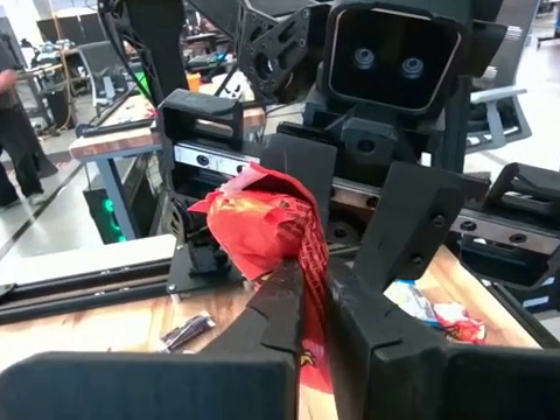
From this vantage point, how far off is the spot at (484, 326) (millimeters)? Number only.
406
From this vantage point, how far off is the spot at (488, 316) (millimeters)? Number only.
451
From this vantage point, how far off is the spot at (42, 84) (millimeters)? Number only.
4735
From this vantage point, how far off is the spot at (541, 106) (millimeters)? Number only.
3453
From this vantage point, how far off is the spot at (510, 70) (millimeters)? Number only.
1854
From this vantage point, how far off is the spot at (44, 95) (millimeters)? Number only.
4764
